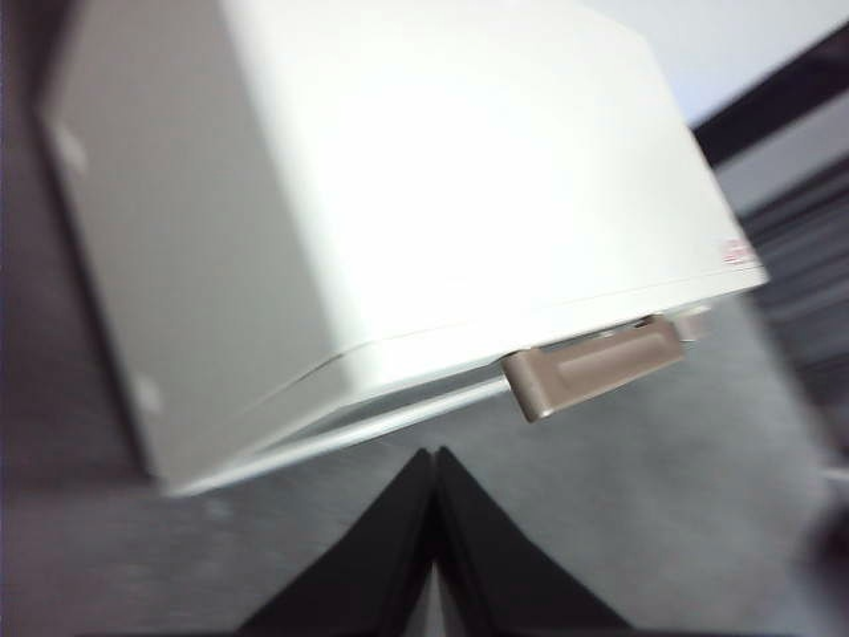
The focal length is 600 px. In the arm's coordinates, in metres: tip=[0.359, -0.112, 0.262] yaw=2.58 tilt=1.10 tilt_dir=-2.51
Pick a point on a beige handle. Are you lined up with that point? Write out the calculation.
Beige handle: at (598, 373)
Going straight down, the gripper lands at: (135, 629)
Offset right in the picture ≈ 0.119 m
Offset up in the picture ≈ 0.085 m
Picture right, in the arm's axes = (cos(yaw), sin(yaw)) = (cos(2.58), sin(2.58)) = (-0.846, 0.533)
Picture up, in the arm's axes = (-sin(yaw), cos(yaw)) = (-0.533, -0.846)
Move = offset right × picture right + offset up × picture up = 0.119 × (-0.846, 0.533) + 0.085 × (-0.533, -0.846) = (-0.146, -0.008) m
Target = tip + move = (0.359, -0.112) + (-0.146, -0.008) = (0.213, -0.120) m
Distance to move = √((-0.146)² + (-0.008)²) = 0.146 m
Lined up (within 0.02 m)? 0.146 ≥ 0.02, so no
